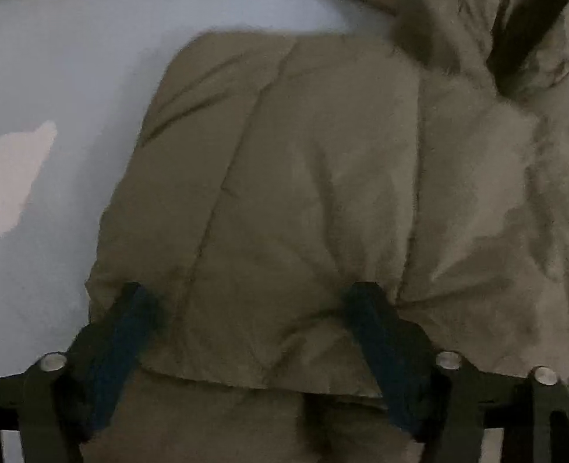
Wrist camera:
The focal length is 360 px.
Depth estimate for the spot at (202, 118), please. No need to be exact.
About 14 cm.
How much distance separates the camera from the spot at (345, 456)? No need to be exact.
About 10 cm.
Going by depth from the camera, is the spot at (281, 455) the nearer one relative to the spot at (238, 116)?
Yes.
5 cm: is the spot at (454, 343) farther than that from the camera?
Yes.
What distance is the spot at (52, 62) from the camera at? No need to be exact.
About 22 cm.
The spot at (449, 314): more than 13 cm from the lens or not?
No.
